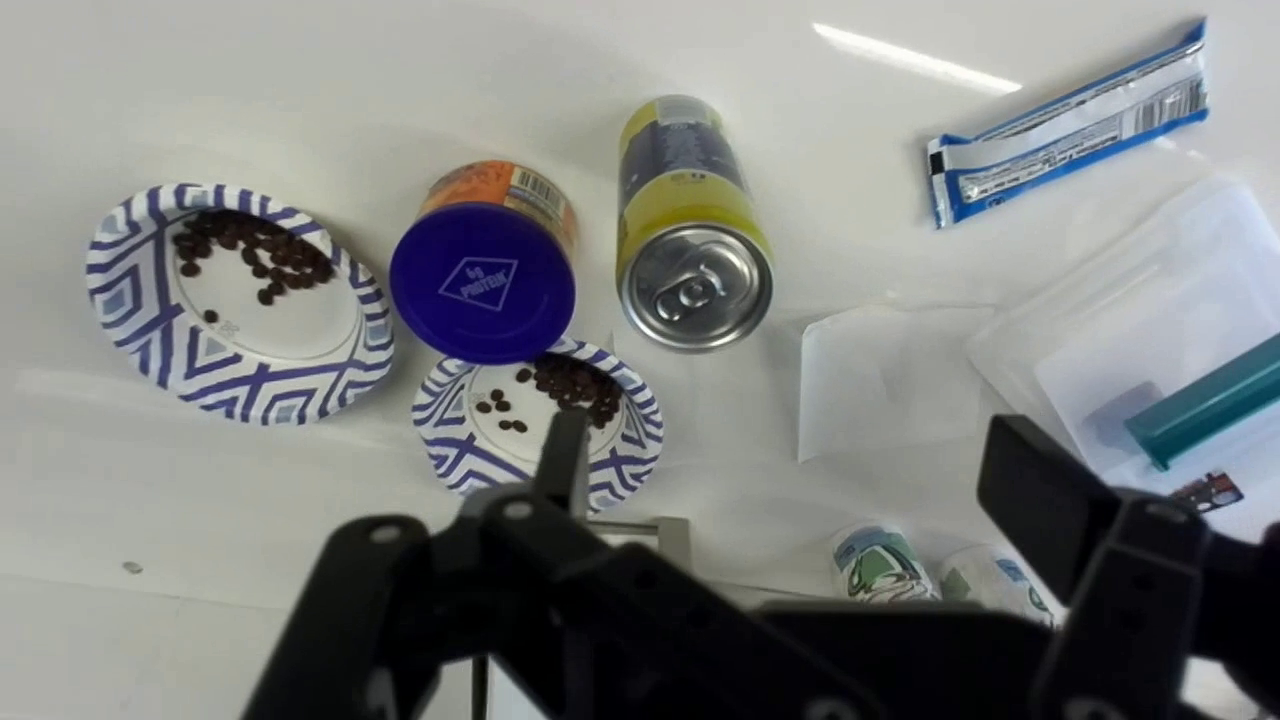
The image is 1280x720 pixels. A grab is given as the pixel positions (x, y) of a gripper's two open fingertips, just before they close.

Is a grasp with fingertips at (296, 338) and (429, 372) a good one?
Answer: No

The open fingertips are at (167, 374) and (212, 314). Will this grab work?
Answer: Yes

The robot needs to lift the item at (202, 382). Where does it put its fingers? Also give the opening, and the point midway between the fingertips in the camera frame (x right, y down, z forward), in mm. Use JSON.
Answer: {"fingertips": [[329, 333], [394, 374]], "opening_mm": 44, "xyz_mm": [-168, -5, 438]}

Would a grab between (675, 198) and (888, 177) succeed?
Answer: No

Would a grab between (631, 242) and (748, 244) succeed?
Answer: No

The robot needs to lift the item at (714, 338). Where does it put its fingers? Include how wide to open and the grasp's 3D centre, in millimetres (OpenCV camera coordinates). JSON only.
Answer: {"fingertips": [[591, 265], [791, 234]], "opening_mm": 76, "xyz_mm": [17, -42, 276]}

